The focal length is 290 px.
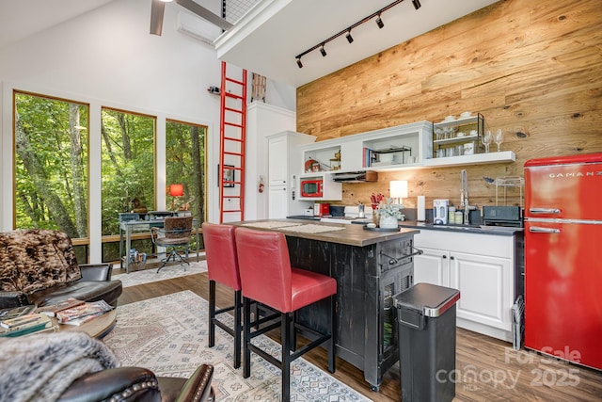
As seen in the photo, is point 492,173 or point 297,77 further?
point 297,77

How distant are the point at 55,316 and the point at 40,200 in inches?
143

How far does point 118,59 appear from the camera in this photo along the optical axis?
4.79 metres

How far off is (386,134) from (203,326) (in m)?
3.02

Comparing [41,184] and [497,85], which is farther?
[41,184]

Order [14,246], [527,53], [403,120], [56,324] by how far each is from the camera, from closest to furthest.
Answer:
[56,324] → [14,246] → [527,53] → [403,120]

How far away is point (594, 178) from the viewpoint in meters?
1.93

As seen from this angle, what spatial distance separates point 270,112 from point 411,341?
5.36m

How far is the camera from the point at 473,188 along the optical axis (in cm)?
317

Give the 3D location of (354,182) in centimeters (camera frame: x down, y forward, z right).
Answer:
(-28, 423, 78)

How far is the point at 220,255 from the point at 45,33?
15.1 feet

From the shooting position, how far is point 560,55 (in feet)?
8.80

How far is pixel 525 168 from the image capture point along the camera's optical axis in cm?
224

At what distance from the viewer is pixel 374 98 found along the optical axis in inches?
164

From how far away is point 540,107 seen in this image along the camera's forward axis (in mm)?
2783

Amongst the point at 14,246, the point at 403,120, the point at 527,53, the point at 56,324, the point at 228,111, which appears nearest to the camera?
the point at 56,324

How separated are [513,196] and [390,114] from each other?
181 cm

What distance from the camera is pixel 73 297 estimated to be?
222 centimetres

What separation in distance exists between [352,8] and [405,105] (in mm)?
1347

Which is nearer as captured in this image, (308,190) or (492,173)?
(492,173)

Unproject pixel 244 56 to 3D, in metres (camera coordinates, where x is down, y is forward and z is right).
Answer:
(-2.08, 4.16, -0.82)

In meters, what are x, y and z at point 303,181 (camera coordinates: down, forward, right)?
(-0.33, 4.83, 0.04)

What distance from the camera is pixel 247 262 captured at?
1833 millimetres
